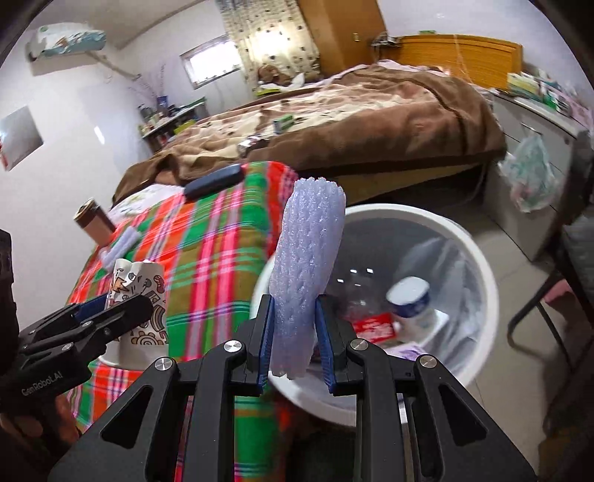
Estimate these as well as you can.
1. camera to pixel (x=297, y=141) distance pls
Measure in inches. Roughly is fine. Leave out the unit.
25
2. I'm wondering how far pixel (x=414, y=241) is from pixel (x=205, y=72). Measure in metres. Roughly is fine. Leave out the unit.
2.90
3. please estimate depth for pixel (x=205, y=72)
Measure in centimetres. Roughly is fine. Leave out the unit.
197
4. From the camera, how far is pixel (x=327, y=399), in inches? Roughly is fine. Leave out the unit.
6
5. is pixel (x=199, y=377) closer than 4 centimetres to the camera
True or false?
false
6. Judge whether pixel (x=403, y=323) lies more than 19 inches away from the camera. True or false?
false
